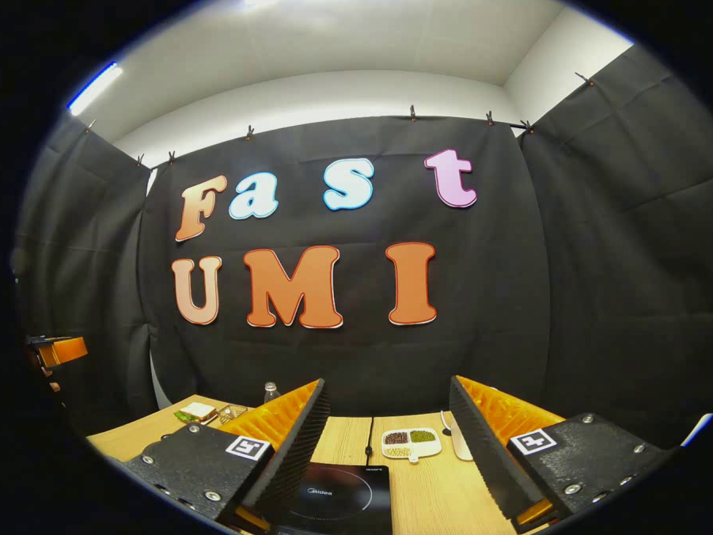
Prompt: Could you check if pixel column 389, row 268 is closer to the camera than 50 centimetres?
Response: nope

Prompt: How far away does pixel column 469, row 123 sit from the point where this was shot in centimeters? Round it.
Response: 89 centimetres from the camera.

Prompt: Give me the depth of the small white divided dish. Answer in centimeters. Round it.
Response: The small white divided dish sits about 51 centimetres away.

